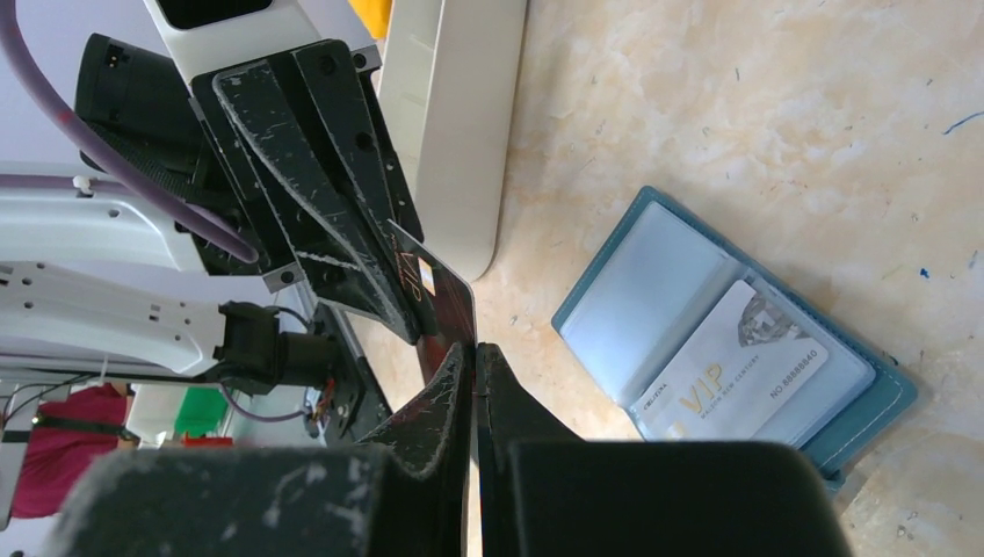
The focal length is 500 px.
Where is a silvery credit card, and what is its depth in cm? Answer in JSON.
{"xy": [746, 360], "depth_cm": 21.7}
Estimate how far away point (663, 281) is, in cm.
25.7
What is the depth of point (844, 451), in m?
0.186
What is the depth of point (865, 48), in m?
0.214
